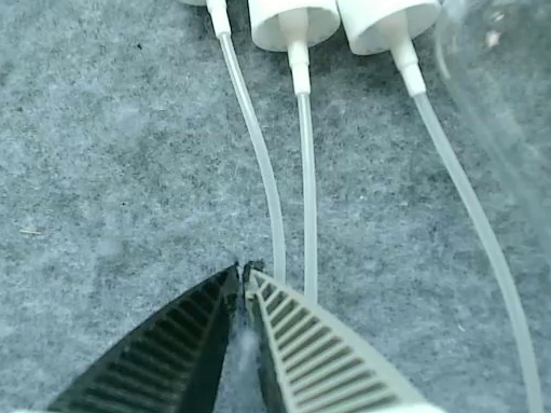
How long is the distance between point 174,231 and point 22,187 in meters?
0.051

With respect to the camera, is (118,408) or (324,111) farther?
(324,111)

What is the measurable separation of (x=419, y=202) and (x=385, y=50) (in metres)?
0.041

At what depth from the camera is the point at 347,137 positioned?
0.135 metres

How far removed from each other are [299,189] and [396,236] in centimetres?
2.9

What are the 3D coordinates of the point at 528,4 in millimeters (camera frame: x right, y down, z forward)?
(66, -53, 131)

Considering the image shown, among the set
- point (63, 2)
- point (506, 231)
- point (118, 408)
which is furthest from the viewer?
point (63, 2)

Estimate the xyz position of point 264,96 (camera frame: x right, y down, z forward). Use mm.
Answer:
(-3, -31, 139)

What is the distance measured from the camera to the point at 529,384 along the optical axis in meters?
0.126

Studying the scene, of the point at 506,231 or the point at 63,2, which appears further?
the point at 63,2

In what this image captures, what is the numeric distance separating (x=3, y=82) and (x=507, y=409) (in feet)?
0.566

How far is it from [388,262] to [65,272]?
9.5cm

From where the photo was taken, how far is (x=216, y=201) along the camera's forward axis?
0.139 meters

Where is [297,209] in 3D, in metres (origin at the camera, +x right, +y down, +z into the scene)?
(0.006, 0.001, 0.136)

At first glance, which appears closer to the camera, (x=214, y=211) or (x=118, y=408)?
(x=118, y=408)

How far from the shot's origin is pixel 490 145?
5.13 inches

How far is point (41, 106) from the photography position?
149 millimetres

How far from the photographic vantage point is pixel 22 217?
147 millimetres

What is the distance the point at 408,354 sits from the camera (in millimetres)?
130

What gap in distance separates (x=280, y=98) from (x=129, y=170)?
4.9 centimetres

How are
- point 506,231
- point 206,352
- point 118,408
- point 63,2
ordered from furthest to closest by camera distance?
point 63,2 > point 506,231 > point 206,352 > point 118,408

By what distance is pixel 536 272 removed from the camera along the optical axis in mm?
127

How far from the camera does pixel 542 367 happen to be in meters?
0.126
